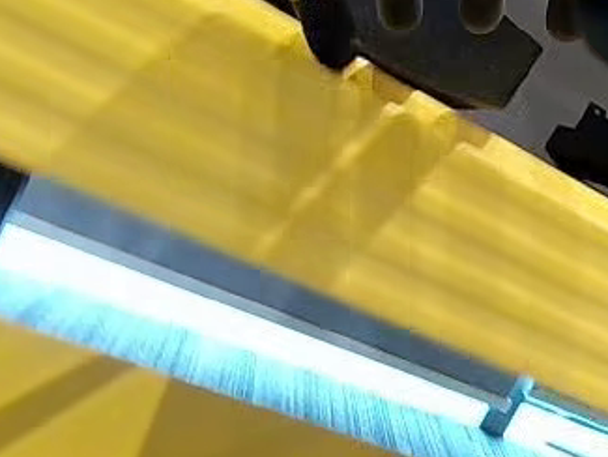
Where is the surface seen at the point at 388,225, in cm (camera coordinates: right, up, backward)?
(2.5, 0.1, -16.9)

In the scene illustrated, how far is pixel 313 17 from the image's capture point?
14.5 centimetres

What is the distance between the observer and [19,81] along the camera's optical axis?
0.522ft

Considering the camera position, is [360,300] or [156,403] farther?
[156,403]

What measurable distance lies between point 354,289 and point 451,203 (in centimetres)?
3.9

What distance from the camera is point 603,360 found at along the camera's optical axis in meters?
0.179

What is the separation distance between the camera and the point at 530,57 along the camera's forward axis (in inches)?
9.16

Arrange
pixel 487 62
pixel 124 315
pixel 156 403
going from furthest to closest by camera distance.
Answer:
pixel 124 315
pixel 156 403
pixel 487 62

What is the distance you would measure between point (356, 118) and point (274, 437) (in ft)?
1.502

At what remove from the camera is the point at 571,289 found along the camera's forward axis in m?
0.171

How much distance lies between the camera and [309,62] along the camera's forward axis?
152mm

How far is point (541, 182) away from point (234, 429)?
1.472 feet

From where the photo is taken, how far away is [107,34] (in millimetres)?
153

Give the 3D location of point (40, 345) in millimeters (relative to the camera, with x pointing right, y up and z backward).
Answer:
(-209, -93, -544)

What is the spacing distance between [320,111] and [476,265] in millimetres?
65

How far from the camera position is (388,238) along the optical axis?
170mm

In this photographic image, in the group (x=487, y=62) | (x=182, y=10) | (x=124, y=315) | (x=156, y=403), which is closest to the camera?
(x=182, y=10)

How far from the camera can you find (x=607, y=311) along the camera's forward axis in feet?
0.565

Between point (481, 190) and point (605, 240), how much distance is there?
4.2 cm

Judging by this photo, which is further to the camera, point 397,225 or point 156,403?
point 156,403

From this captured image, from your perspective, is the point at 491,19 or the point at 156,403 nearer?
the point at 491,19

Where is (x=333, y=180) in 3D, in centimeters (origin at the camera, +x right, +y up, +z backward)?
(0.9, 1.4, -16.5)
